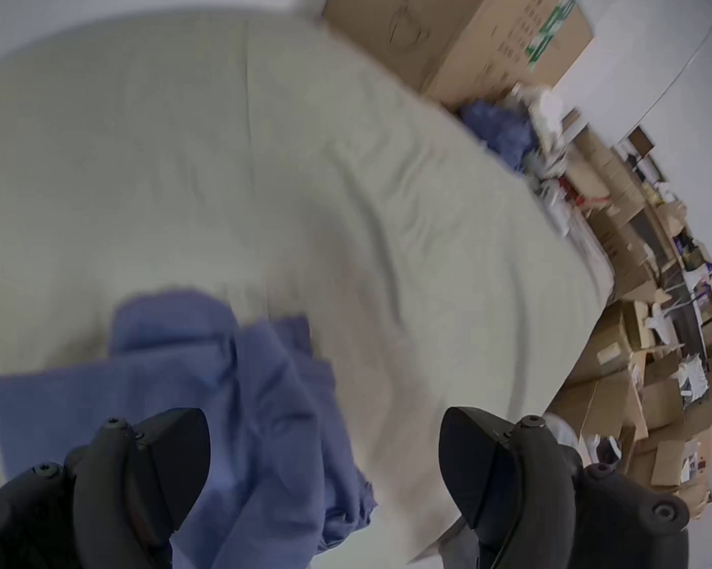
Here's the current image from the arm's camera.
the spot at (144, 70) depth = 27.1 centimeters.
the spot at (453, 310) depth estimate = 28.7 centimeters.
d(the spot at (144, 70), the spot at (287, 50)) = 28.9 centimeters.
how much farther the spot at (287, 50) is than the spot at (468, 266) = 10.9 centimeters.
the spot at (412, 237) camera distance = 30.8 centimeters.
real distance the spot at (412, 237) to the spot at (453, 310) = 8.9 centimeters.
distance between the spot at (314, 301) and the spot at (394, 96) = 48.4 centimeters.
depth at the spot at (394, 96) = 49.3 centimeters.
